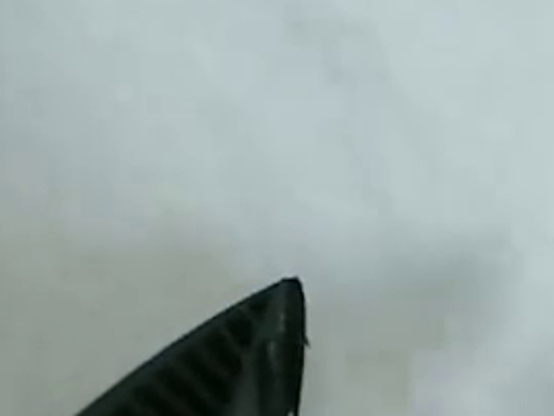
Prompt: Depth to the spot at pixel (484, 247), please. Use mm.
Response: Around 156 millimetres.

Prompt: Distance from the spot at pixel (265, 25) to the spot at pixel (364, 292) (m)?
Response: About 0.049 metres, straight-line.

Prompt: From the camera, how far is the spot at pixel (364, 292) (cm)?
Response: Close to 16.2 centimetres.

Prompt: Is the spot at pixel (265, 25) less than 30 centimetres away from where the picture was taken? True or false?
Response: True.

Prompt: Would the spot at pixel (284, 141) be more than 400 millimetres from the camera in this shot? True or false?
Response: False.

